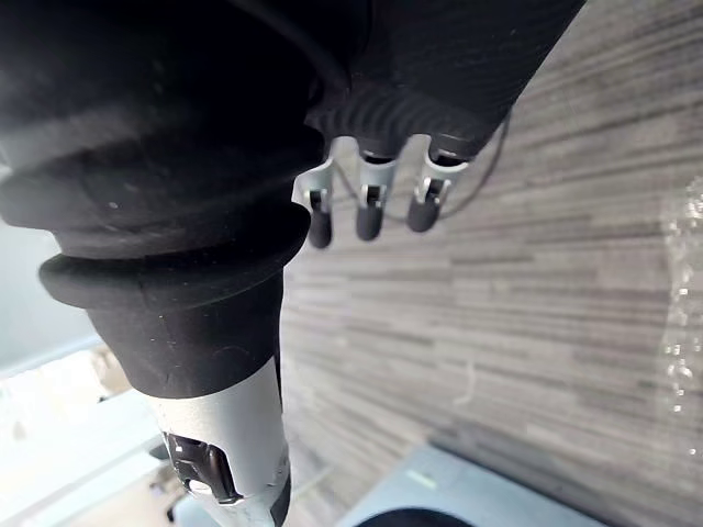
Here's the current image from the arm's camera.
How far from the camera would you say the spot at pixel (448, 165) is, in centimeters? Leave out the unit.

13.7

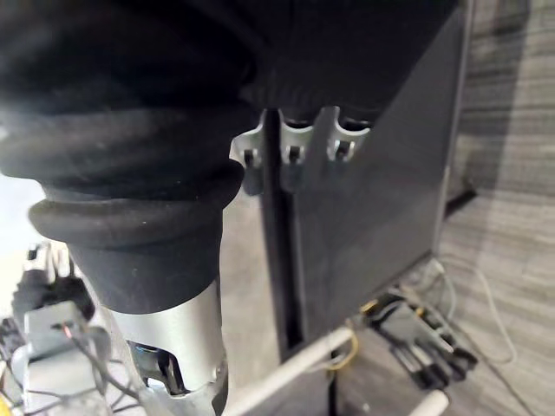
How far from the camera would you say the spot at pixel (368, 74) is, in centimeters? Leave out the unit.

6.9

